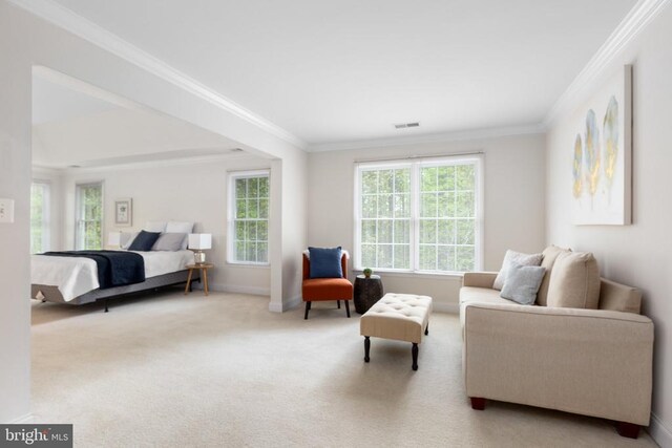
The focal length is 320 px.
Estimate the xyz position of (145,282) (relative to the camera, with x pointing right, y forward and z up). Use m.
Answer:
(-3.02, 5.13, -0.93)

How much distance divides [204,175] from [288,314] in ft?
10.7

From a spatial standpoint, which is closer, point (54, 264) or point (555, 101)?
point (555, 101)

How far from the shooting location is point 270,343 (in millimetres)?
3324

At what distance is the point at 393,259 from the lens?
5.01 m

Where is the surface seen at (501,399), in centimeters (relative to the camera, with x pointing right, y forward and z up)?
(105, 206, -112)

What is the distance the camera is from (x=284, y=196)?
4.67 meters

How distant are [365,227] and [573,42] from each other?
336 centimetres

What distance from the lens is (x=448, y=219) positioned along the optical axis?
4.71 metres

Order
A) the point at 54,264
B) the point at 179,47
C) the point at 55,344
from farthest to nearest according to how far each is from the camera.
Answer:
1. the point at 54,264
2. the point at 55,344
3. the point at 179,47

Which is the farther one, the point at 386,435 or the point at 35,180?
the point at 35,180

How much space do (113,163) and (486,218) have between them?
273 inches

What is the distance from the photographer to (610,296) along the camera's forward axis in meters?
2.13

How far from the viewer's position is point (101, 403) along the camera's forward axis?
7.18ft

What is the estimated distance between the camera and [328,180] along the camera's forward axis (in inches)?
208

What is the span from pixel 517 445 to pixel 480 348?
519 millimetres

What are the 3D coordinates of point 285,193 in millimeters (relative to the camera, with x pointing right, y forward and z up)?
(-739, 4695, 442)

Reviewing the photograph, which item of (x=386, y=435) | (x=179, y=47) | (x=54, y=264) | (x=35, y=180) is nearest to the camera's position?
(x=386, y=435)

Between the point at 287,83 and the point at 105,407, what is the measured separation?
2905mm

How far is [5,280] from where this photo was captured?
177 cm

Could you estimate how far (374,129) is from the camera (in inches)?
177

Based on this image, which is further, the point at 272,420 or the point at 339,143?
the point at 339,143

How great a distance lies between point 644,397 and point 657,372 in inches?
7.1
